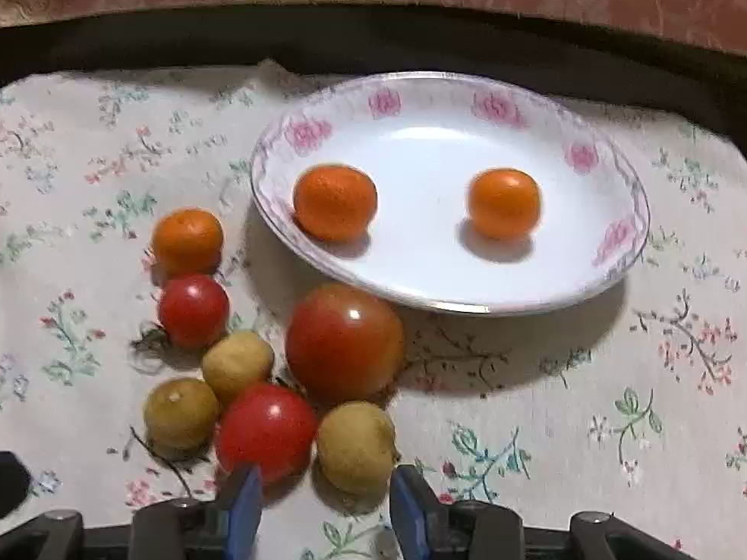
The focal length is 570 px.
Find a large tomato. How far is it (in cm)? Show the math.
Pixel: (345, 339)
Edges: (285, 352), (404, 334)
Span in the image = sqrt((404 - 285)**2 + (352 - 334)**2) = 120 px
Physical span ~ 4.2 cm
Distance from the camera = focal length * physical span / span in the image = 570 * 4.2 / 120 = 19.9 cm
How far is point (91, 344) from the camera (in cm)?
23.4
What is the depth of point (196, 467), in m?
0.200
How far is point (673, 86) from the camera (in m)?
0.302
